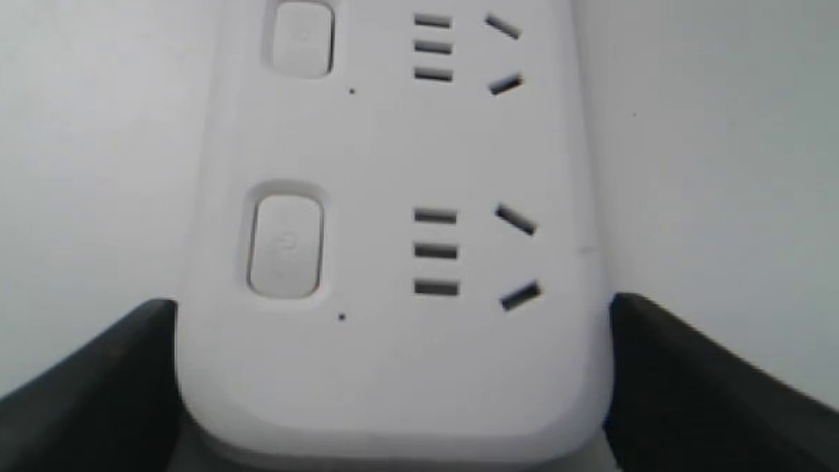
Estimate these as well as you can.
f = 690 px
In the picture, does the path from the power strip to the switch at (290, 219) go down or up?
up
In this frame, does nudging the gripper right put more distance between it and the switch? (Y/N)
Y
